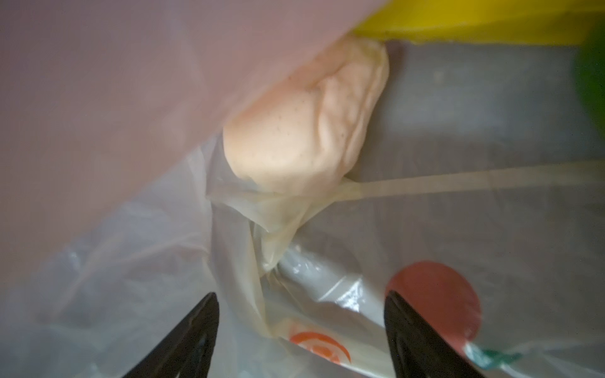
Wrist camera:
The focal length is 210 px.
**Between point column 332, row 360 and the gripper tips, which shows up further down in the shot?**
Point column 332, row 360.

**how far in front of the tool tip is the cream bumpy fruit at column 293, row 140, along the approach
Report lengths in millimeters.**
25 mm.

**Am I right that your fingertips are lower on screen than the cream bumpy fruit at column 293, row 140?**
Yes.

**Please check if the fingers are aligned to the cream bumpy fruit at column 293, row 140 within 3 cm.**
No.

